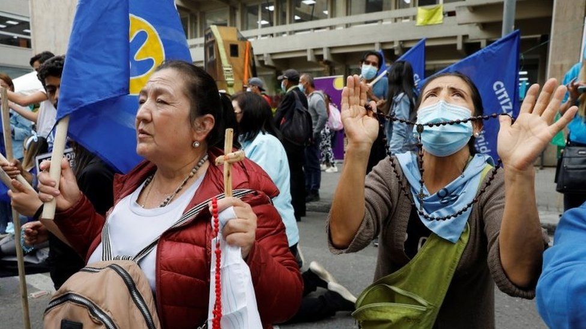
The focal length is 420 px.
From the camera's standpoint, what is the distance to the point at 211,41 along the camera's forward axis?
22.0 ft

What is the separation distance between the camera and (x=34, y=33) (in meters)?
10.7

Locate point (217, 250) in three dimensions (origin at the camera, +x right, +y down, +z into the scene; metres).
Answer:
(-0.21, 0.24, 1.17)

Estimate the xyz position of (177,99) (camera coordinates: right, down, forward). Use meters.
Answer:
(-0.42, -0.24, 1.53)

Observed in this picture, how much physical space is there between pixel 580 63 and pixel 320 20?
48.8 feet

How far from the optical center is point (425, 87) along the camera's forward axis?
5.85 feet

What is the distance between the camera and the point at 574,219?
106cm

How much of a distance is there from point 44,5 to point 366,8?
11.5 meters

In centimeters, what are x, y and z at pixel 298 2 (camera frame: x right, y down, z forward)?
(22, -715, 1867)

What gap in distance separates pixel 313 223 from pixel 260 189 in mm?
4407

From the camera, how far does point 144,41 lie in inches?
90.4

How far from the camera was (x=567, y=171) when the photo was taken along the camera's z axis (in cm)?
314

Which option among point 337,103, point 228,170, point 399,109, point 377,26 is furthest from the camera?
point 377,26

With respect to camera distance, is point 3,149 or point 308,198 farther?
point 308,198

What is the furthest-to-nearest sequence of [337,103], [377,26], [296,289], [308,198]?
[377,26]
[337,103]
[308,198]
[296,289]

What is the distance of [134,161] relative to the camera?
2.19 meters

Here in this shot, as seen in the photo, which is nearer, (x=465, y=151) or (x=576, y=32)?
(x=465, y=151)

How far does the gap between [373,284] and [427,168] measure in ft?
1.67

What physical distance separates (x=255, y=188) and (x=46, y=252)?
1.62 m

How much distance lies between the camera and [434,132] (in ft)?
5.23

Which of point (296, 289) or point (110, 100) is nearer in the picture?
point (296, 289)

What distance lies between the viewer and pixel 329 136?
372 inches

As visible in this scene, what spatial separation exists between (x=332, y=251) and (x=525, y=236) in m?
0.61
